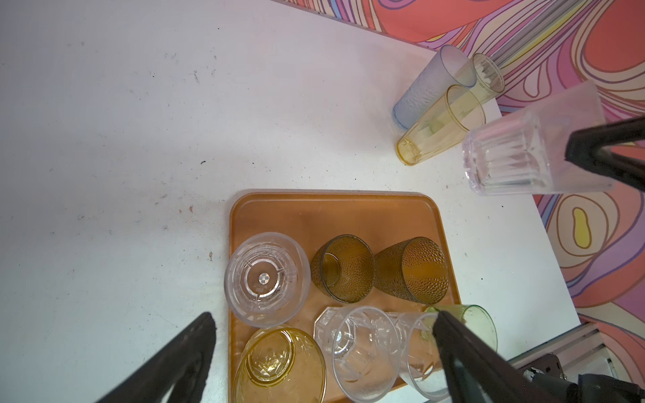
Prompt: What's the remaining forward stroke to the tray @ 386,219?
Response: 28.4 centimeters.

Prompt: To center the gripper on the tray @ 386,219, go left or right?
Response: Right.

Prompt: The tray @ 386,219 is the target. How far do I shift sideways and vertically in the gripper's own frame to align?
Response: Right 11.5 centimeters / down 12.7 centimeters.

